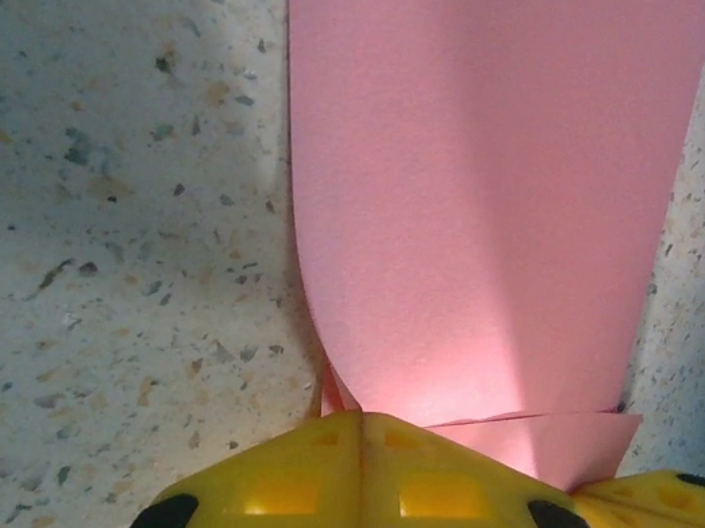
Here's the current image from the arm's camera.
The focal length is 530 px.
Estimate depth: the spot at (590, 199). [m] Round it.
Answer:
0.12 m
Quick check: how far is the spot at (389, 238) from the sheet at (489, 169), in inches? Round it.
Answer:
1 in
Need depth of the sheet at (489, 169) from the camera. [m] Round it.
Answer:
0.10 m
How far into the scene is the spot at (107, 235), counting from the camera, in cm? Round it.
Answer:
7 cm
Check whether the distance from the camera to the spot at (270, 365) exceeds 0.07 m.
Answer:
Yes
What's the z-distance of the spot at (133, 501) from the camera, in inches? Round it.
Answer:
3 in
